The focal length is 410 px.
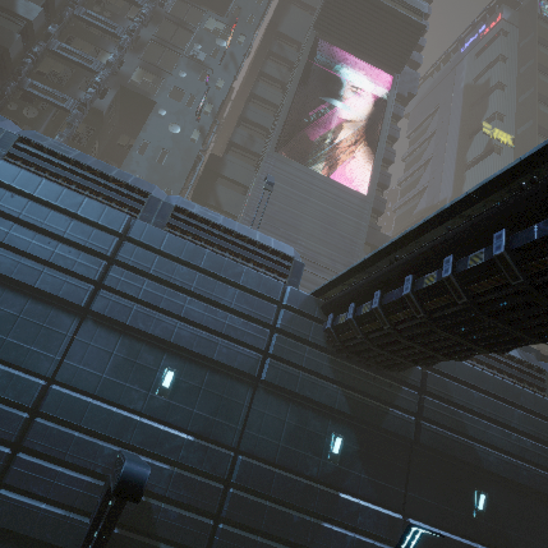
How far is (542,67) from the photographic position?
201ft

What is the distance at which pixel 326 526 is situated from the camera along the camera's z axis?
12.8m

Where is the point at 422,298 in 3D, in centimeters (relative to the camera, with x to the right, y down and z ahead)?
(361, 61, 1081)

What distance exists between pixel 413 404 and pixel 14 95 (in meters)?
30.9

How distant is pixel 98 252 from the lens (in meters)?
12.8

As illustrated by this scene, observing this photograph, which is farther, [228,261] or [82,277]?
[228,261]

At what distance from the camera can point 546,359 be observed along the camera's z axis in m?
23.0

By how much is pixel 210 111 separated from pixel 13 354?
87.0ft

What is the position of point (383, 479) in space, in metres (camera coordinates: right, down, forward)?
(3.54, 6.86, 14.24)

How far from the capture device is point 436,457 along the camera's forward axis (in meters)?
15.3

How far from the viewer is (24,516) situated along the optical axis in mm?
9819

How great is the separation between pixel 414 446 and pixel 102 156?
3024cm

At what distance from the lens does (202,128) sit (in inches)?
1242

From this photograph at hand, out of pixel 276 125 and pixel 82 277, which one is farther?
pixel 276 125

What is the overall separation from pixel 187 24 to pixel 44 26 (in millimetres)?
12098

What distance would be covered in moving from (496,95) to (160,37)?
4853 centimetres

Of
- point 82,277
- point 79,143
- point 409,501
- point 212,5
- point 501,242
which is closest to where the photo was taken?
point 501,242

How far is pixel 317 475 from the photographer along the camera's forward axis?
1340cm

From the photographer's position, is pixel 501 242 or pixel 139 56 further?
pixel 139 56

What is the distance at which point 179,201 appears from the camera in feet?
50.6

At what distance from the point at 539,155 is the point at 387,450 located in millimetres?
10532

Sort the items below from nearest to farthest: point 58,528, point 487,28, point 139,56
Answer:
point 58,528
point 139,56
point 487,28

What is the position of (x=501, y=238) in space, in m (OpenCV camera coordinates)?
(4.36, -0.70, 8.66)
